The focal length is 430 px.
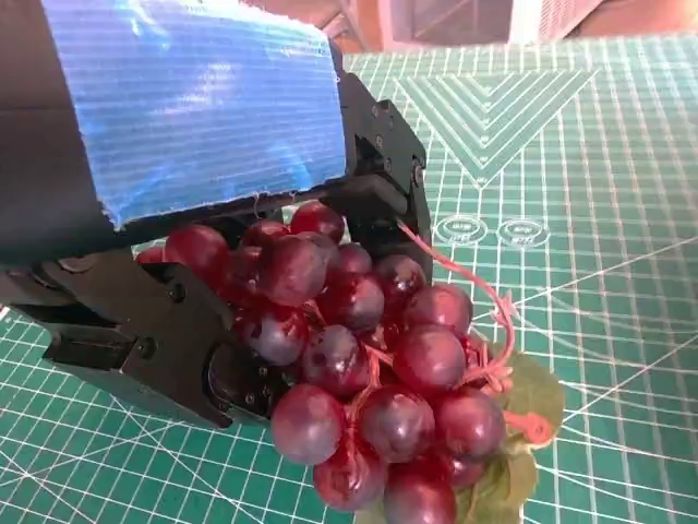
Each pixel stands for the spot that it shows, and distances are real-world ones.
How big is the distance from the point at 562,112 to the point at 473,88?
58mm

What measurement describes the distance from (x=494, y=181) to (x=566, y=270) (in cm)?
6.1

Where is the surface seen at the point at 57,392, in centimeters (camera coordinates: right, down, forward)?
(-11.8, 5.2, 17.2)

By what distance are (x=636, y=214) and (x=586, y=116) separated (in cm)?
8.0

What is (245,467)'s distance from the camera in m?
0.140

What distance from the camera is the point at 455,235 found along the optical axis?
19.3 cm

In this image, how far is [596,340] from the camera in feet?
0.489

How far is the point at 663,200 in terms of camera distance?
187 millimetres

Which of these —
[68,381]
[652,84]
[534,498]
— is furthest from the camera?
[652,84]

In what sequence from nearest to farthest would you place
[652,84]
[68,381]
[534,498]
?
1. [534,498]
2. [68,381]
3. [652,84]

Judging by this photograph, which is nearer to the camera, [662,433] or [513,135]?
[662,433]

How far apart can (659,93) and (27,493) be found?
1.149 feet

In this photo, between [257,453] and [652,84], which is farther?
[652,84]

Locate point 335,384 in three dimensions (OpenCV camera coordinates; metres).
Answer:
(-0.003, 0.029, 0.102)

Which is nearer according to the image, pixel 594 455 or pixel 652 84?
pixel 594 455

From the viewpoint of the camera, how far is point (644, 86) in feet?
0.810

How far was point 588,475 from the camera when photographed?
12.2cm

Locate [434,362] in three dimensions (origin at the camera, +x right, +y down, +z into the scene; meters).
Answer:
(0.021, 0.024, 0.103)

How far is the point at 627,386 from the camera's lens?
0.137m

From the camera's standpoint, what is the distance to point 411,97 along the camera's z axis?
10.93 inches

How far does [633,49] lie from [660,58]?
1.9cm

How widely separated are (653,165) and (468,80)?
0.127 meters

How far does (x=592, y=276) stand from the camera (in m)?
0.167
